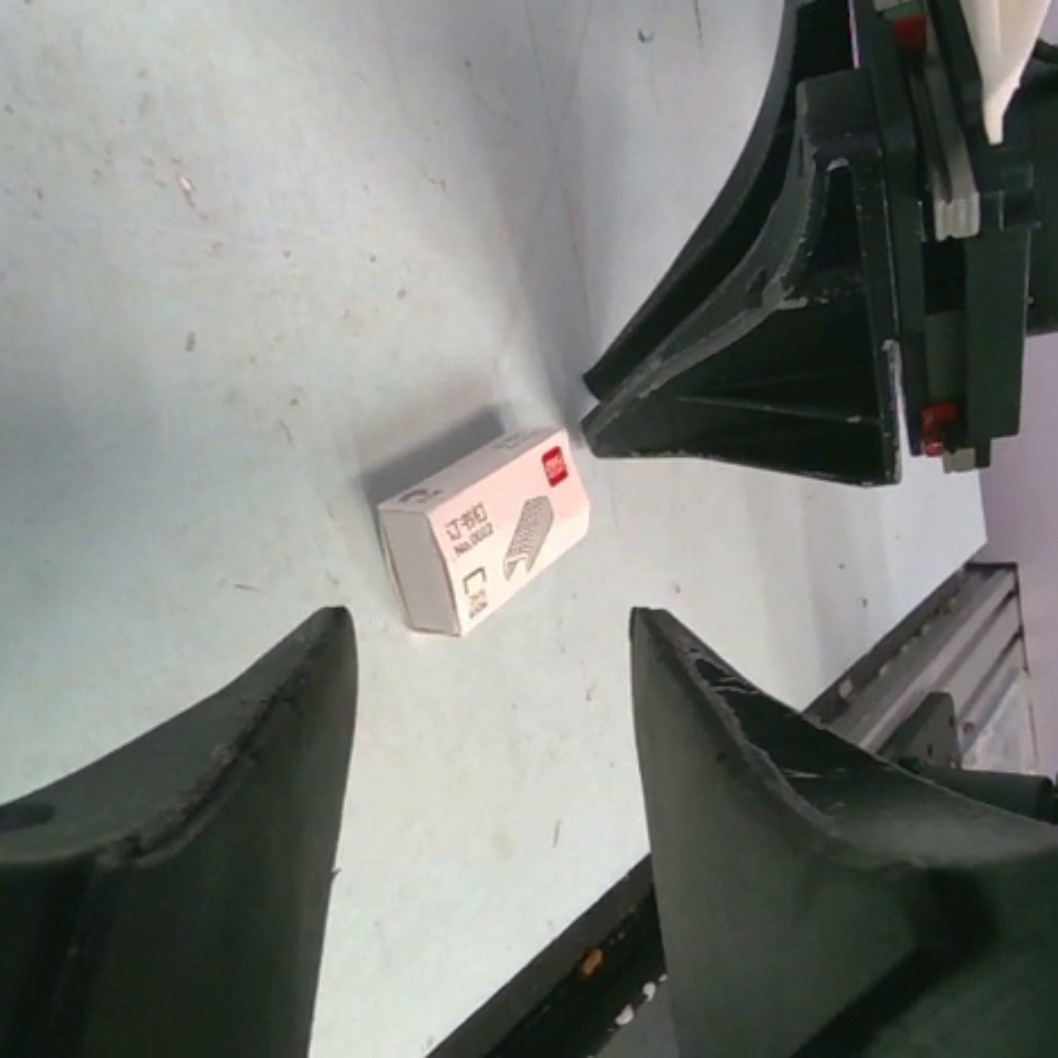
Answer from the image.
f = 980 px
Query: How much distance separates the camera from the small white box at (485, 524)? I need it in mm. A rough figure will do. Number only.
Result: 212
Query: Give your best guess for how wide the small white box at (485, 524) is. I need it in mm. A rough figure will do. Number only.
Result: 32
